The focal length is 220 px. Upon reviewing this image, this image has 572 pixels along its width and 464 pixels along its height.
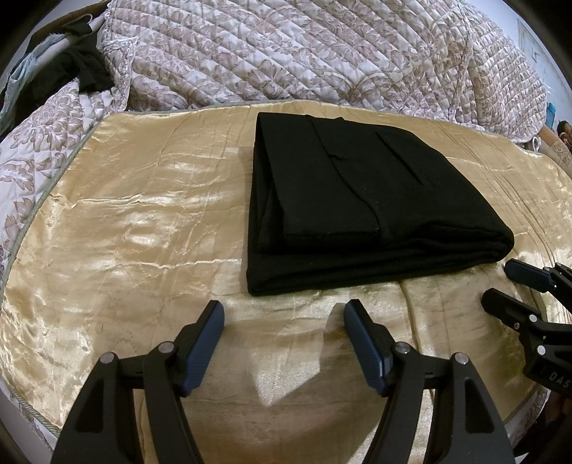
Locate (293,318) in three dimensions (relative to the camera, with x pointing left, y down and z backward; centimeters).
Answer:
(-0.6, 4.0, -11.4)

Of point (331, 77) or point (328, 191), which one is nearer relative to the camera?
point (328, 191)

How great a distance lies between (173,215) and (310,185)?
119 millimetres

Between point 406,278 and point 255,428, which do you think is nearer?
point 255,428

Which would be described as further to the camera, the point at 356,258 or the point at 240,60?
the point at 240,60

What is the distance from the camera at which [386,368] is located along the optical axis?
63 millimetres

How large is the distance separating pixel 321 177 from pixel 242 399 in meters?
0.138

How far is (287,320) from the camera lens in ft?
0.371

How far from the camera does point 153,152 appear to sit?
22.8 centimetres

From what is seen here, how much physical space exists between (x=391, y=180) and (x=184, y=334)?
6.20 inches

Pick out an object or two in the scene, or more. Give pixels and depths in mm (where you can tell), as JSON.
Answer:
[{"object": "black pants", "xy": [350, 200], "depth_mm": 123}, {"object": "shiny gold cloth", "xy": [125, 232], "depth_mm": 156}, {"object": "quilted floral bedspread", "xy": [322, 54]}]

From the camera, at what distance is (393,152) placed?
16.7cm

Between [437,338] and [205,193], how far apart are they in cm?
21.3

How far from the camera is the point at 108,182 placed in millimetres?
195

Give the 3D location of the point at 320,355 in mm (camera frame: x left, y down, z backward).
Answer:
(-19, 55, -100)

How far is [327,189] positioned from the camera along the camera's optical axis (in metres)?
0.131

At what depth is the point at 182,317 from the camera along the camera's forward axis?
0.113 metres

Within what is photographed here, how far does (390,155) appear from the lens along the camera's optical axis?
0.538ft
